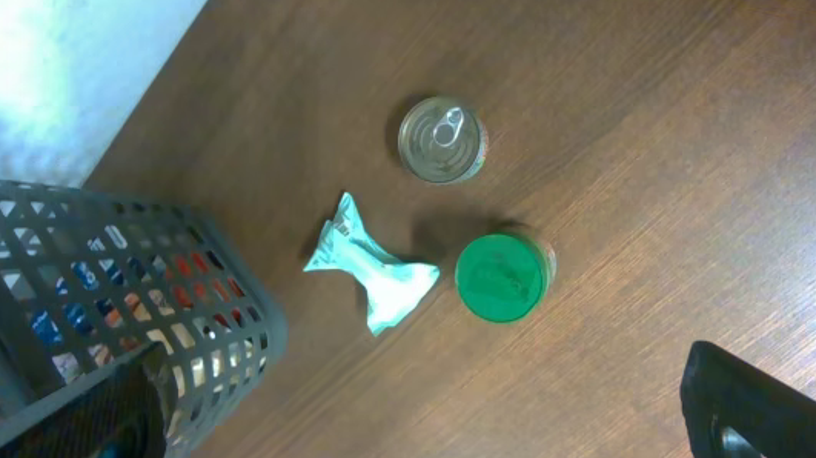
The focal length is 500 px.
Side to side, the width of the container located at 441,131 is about 8 centimetres.
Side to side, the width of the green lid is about 7 centimetres.
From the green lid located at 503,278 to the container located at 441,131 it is 14 centimetres.
